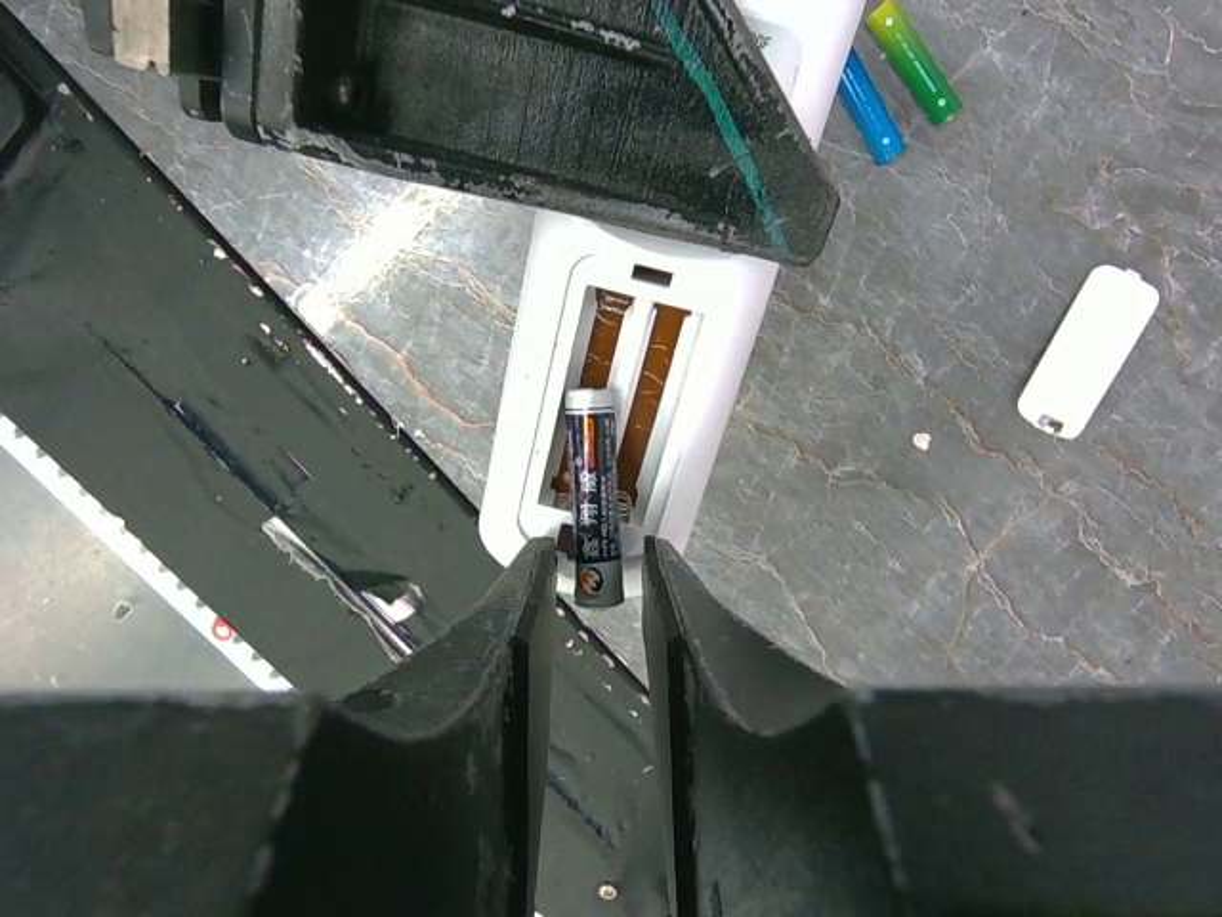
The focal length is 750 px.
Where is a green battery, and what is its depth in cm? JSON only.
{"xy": [909, 56], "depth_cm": 24.1}
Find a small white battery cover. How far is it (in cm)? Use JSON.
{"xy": [1114, 306], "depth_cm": 26.4}
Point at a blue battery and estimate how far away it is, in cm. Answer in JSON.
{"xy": [860, 94], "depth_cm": 24.5}
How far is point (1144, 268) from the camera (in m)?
0.263
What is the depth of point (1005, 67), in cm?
24.9
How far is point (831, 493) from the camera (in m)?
0.291
